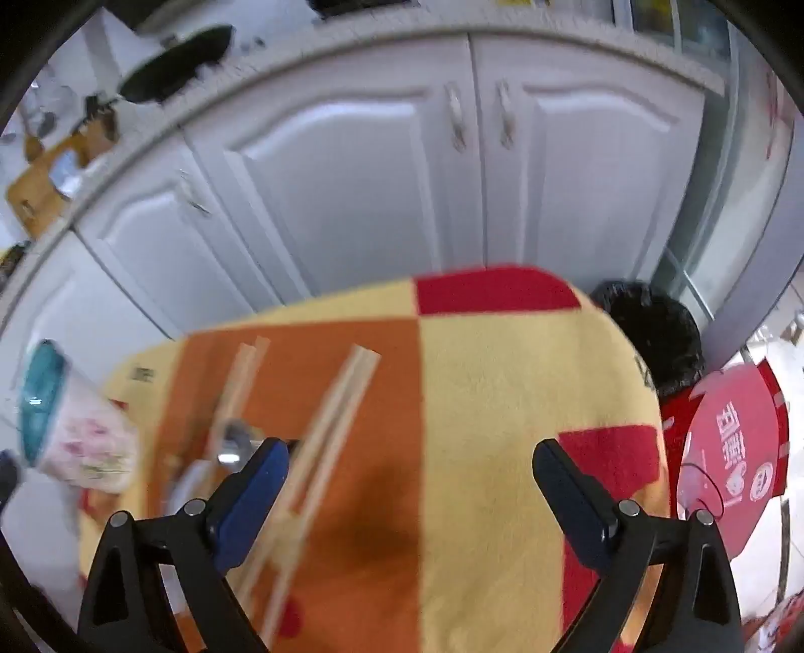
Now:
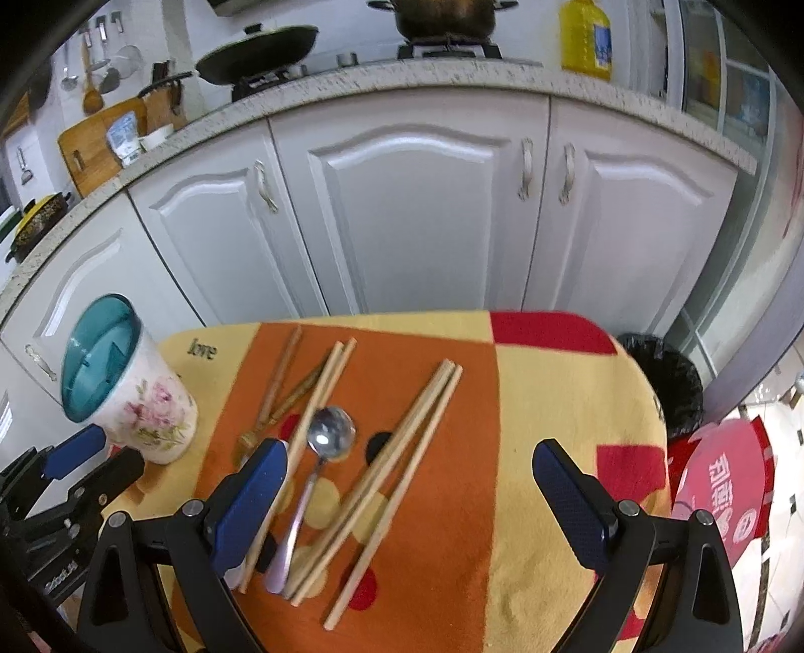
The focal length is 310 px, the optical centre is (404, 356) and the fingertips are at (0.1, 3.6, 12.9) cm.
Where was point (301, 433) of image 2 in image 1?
[216, 452]
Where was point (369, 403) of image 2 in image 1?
[282, 408]
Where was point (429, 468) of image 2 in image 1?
[344, 476]
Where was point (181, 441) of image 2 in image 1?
[126, 470]
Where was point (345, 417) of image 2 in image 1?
[249, 429]
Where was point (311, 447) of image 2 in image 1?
[223, 467]
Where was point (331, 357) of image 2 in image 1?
[244, 363]
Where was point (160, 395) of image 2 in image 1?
[94, 430]
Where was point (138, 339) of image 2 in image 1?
[67, 383]
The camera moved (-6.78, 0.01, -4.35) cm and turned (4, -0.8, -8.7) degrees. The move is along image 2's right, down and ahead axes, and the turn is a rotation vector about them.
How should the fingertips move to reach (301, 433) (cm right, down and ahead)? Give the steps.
Same point in image 1: (216, 452)
Lens distortion: too large to triangulate
Depth ≈ 24.2 cm
Right of the camera ≈ -8.6 cm
Down from the camera ≈ 6.4 cm
From the fingertips = (right, down, depth) - fingertips = (-8.6, 6.4, 24.2) - (0.1, 3.6, 12.9) = (-8.7, 2.8, 11.3) cm
Would the fingertips close on that exact spot? no
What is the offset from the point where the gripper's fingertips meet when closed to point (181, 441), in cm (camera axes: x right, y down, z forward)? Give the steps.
Same point in image 1: (126, 470)
Lens distortion: too large to triangulate
Depth ≈ 23.8 cm
Right of the camera ≈ -22.0 cm
Down from the camera ≈ 8.4 cm
From the fingertips = (right, down, depth) - fingertips = (-22.0, 8.4, 23.8) - (0.1, 3.6, 12.9) = (-22.1, 4.8, 10.9) cm
Would the fingertips close on that exact spot? no
